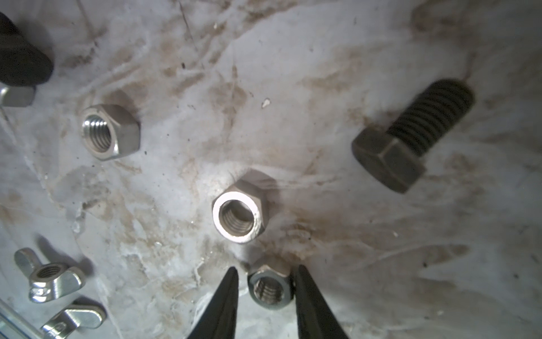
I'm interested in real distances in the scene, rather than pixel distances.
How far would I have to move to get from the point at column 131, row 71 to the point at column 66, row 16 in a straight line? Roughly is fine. Approx. 0.04 m
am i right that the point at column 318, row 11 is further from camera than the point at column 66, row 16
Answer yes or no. No
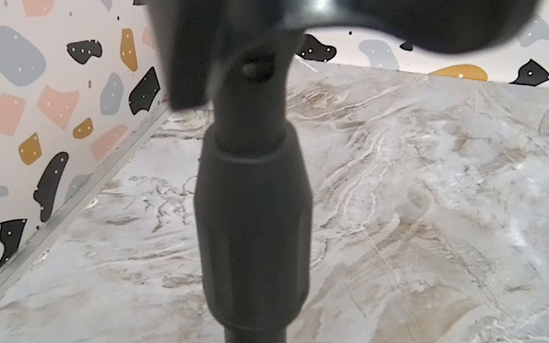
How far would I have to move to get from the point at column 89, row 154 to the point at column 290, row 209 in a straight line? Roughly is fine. Approx. 0.36 m
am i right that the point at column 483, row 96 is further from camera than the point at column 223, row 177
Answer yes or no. Yes
